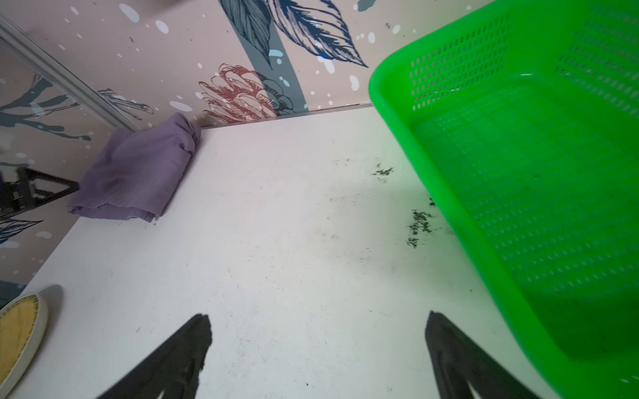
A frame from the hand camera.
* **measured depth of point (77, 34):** 0.505 metres.
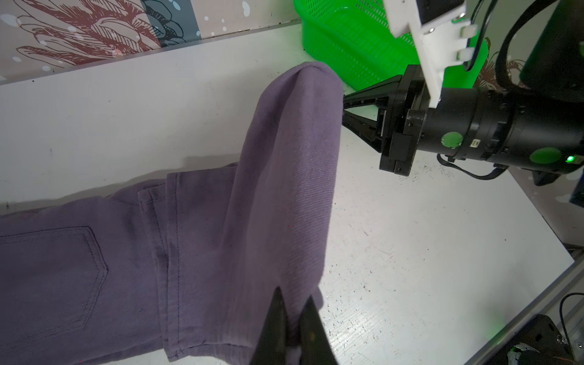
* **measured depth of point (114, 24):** 0.385 metres.
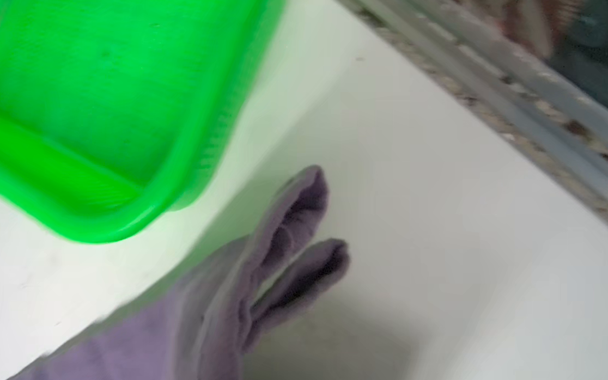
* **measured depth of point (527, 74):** 0.309 metres.
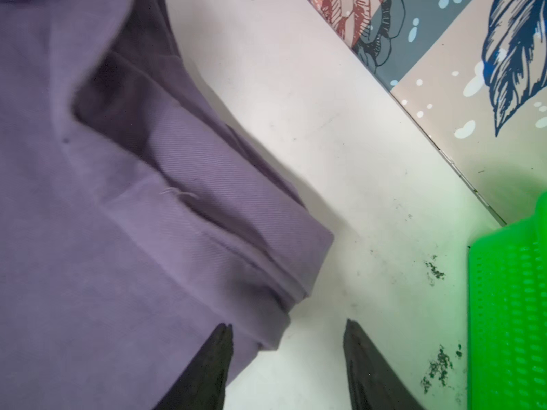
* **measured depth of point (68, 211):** 0.156 metres.
